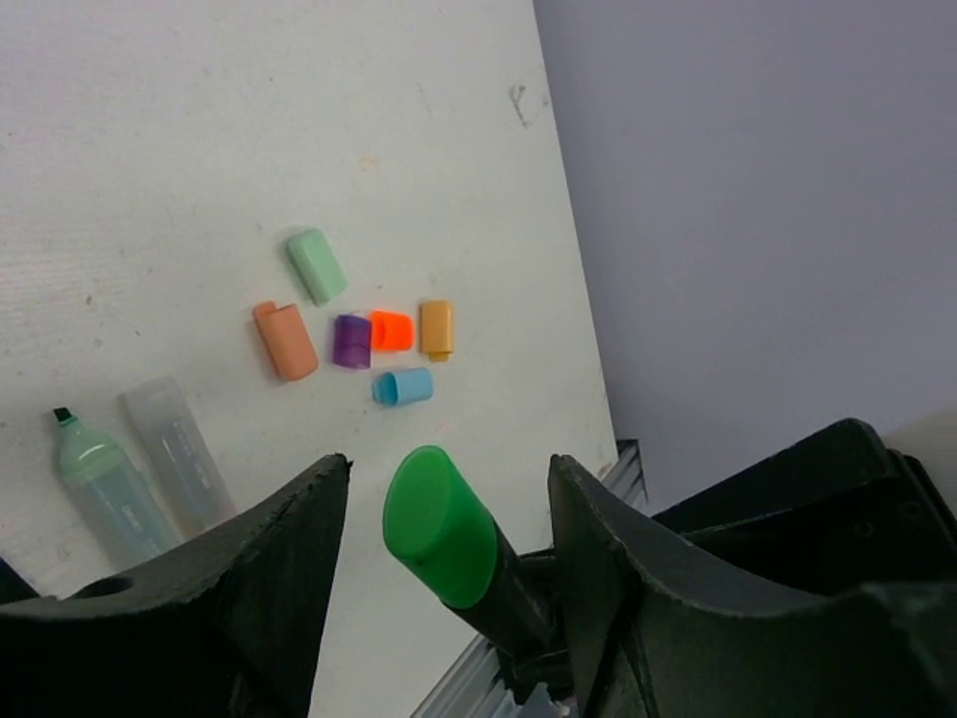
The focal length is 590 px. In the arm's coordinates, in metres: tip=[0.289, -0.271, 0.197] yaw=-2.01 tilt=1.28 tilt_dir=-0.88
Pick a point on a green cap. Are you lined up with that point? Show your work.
Green cap: pixel (437, 524)
Spot straight below the gripper: (123, 467)
Gap right in the picture ≈ -0.025 m (measured parallel to the ground, though from here the point appears right of the landing spot)
Gap up in the picture ≈ -0.014 m
Picture right, in the arm's axes = (cos(yaw), sin(yaw)) = (cos(-2.01), sin(-2.01)) = (-0.425, -0.905)
Picture up, in the arm's axes = (-sin(yaw), cos(yaw)) = (0.905, -0.425)
Move = gap right * picture right + gap up * picture up = -0.025 * (-0.425, -0.905) + (-0.014) * (0.905, -0.425) = (-0.002, 0.029) m
Target = tip + move = (0.289, -0.271) + (-0.002, 0.029) = (0.287, -0.242) m
Distance to move = sqrt((-0.002)^2 + 0.029^2) = 0.029 m
Lined up (within 0.02 m)? 0.029 >= 0.02, so no
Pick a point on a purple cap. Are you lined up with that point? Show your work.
Purple cap: pixel (353, 329)
Spot straight below the gripper: (123, 467)
Gap right in the picture ≈ 0.126 m
Gap up in the picture ≈ 0.089 m
Picture right, in the arm's axes = (cos(yaw), sin(yaw)) = (cos(-2.01), sin(-2.01)) = (-0.425, -0.905)
Picture up, in the arm's axes = (-sin(yaw), cos(yaw)) = (0.905, -0.425)
Move = gap right * picture right + gap up * picture up = 0.126 * (-0.425, -0.905) + 0.089 * (0.905, -0.425) = (0.027, -0.152) m
Target = tip + move = (0.289, -0.271) + (0.027, -0.152) = (0.316, -0.423) m
Distance to move = sqrt(0.027^2 + (-0.152)^2) = 0.154 m
Lined up (within 0.02 m)? 0.154 >= 0.02, so no
